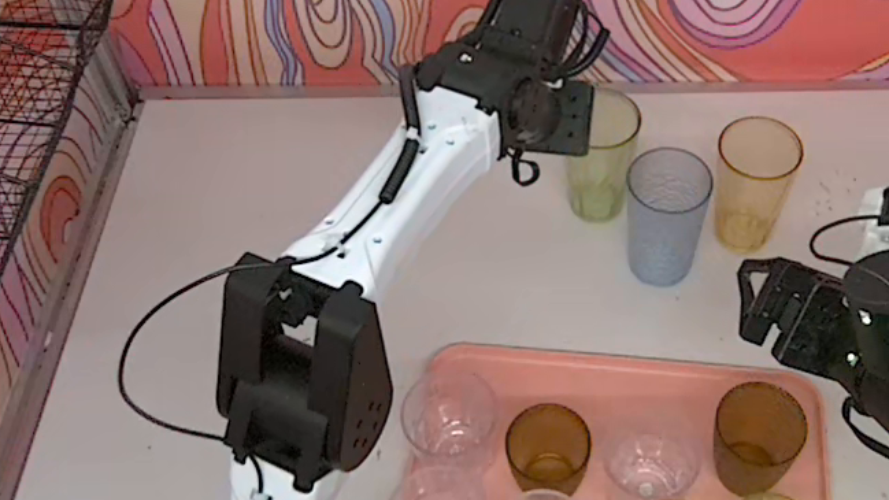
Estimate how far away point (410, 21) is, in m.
1.200
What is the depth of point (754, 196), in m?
1.001
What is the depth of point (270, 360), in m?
0.616
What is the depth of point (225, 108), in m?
1.258
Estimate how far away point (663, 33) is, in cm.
122.0
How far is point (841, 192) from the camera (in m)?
1.136
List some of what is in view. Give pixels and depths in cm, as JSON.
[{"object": "brown short cup", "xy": [548, 440], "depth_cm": 87.2}, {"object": "tall orange cup", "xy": [758, 156], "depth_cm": 98.9}]
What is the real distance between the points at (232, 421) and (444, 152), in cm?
21.4
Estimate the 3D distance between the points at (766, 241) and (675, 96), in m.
0.270
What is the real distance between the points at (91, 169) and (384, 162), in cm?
71.6
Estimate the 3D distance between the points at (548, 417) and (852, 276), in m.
0.358
